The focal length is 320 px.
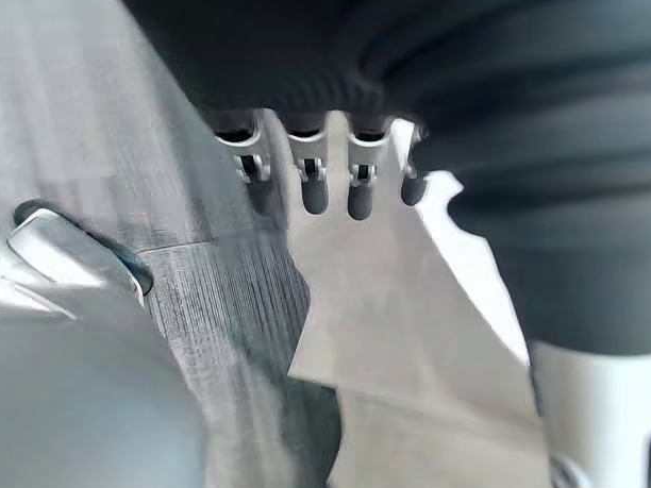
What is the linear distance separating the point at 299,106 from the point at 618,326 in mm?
79

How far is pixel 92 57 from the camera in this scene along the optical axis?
1.613 ft

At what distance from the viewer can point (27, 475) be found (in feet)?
0.429

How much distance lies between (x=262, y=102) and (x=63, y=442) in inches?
7.26

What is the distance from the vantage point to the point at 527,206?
2.18 inches

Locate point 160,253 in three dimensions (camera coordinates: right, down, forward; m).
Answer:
(-0.257, 0.016, 0.505)

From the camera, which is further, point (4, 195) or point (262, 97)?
point (4, 195)

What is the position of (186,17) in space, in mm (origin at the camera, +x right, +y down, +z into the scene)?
(-26, -42, 62)

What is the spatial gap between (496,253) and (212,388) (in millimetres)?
563

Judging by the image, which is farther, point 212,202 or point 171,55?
point 212,202

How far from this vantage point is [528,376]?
0.235 m

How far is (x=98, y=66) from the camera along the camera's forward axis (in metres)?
0.494

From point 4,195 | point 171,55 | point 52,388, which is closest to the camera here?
point 171,55

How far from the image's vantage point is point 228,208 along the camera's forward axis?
1.796 ft

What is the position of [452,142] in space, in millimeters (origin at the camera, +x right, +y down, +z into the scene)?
(24, -19, 61)

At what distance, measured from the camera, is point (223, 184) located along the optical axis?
54.7cm

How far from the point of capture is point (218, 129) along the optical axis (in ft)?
0.347

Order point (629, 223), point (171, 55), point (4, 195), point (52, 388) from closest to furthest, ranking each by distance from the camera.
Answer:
point (629, 223) < point (171, 55) < point (52, 388) < point (4, 195)

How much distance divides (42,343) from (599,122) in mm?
264

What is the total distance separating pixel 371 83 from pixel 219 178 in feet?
1.697

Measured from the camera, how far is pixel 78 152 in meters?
0.476

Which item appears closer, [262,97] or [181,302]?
[262,97]
